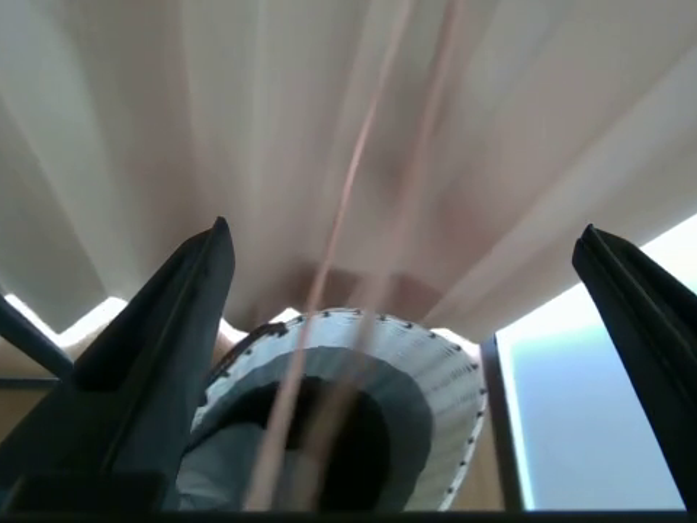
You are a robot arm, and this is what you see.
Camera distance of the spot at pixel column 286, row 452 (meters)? Roughly 0.937 m from the viewpoint.
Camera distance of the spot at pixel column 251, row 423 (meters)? Roughly 0.926 m from the viewpoint.
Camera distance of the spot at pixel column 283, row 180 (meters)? Roughly 0.644 m from the viewpoint.
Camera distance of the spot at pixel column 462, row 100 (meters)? Roughly 0.524 m from the viewpoint.
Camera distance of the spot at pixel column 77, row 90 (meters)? Roughly 0.462 m from the viewpoint.
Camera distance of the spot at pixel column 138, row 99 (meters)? Roughly 0.481 m from the viewpoint.
